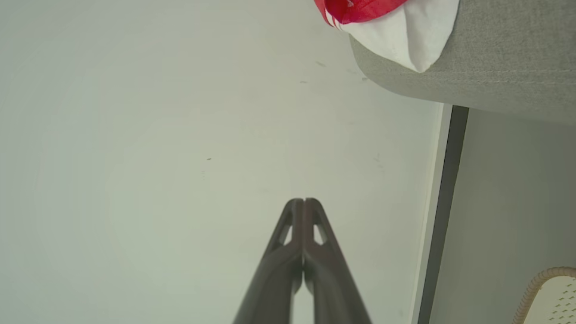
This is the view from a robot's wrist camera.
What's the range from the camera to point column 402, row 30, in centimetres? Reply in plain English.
Point column 402, row 30 sits 21.0 centimeters from the camera.
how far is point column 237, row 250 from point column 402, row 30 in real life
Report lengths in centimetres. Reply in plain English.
The 3D distance between point column 402, row 30 and point column 237, row 250 comes to 63.0 centimeters.
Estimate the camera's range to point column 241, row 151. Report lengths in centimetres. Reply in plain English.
Seen from the camera, point column 241, row 151 lies at a depth of 63.8 centimeters.
